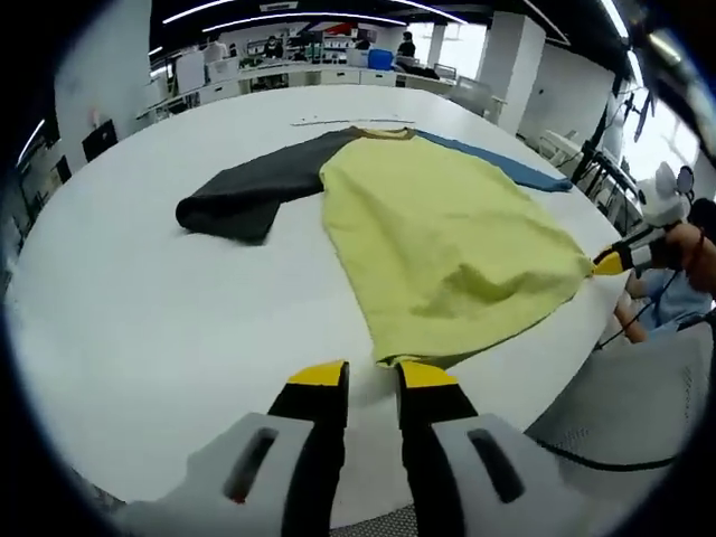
Estimate the camera's range to point column 410, row 133. Tell me briefly. -> Close to 42.4 cm.
Work out how far point column 463, row 153 is from the camera's viewpoint. Tell me briefly. -> I'd estimate 39.8 cm.
Guess how far point column 562, row 170 is from the lens. Tell me briefly. -> Estimated at 167.2 cm.
